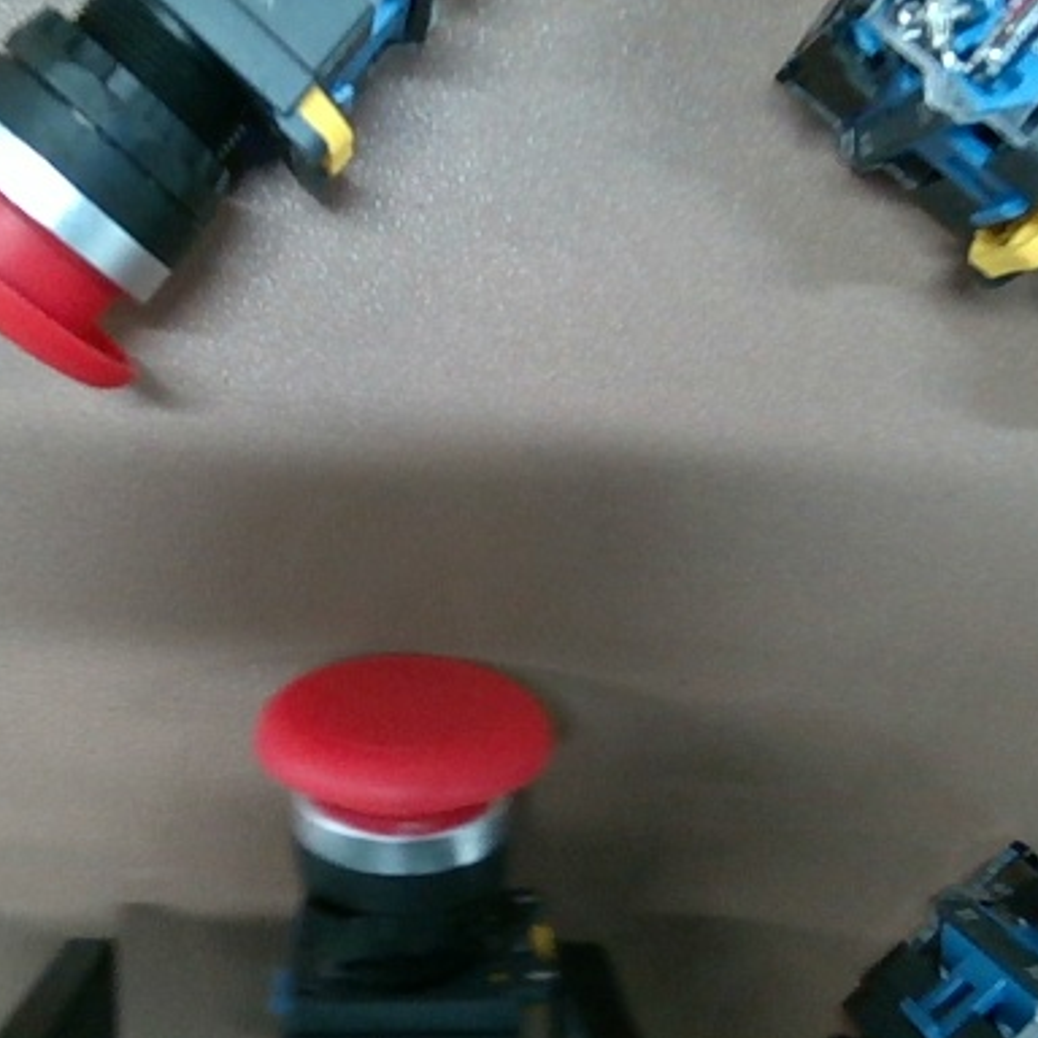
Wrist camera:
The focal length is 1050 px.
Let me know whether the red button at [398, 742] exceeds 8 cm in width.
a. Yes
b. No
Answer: b.
